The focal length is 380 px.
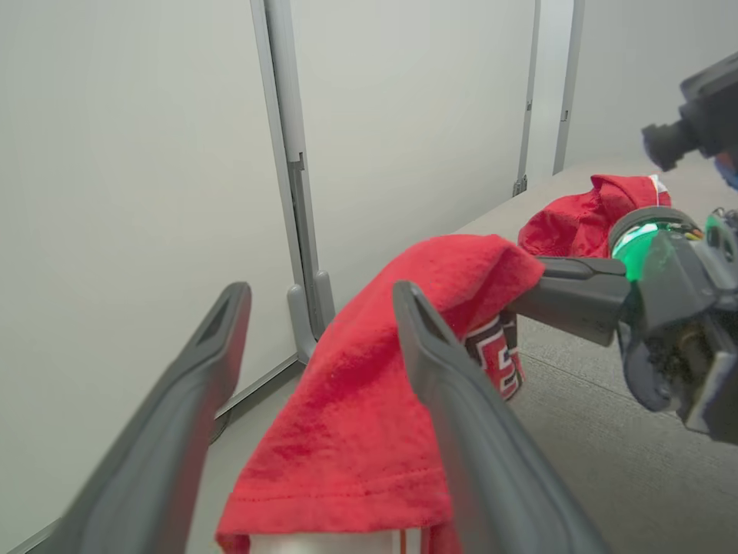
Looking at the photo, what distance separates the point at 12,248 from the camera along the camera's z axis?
0.40 meters

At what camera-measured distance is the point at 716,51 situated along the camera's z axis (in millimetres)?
946

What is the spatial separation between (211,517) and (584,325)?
65.5 cm

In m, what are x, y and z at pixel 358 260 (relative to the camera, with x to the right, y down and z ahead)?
(-0.024, -0.041, 0.917)

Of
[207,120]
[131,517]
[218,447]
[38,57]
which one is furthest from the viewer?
[218,447]

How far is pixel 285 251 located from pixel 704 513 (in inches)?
25.53

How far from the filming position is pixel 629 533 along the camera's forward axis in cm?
35.9

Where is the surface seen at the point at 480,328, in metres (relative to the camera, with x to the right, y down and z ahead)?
(0.050, 0.023, 0.175)

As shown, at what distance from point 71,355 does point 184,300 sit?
17.3 centimetres

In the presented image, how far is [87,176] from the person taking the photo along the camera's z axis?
44.0 centimetres

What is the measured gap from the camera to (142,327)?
1.802ft

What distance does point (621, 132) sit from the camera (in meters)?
1.19

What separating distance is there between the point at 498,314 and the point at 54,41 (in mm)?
545

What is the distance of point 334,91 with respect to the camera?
0.71 meters

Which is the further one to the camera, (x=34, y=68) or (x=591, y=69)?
(x=591, y=69)

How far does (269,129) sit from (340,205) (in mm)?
235

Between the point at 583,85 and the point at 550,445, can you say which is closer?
the point at 550,445

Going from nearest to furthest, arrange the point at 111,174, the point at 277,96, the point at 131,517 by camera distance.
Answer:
the point at 131,517
the point at 111,174
the point at 277,96

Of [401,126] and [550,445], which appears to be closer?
[550,445]

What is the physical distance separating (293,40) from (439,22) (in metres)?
0.44

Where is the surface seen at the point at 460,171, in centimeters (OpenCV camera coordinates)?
(27.4, -31.6, 115.1)

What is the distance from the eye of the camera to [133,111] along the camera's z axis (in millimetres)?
461

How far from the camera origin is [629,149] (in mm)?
1189
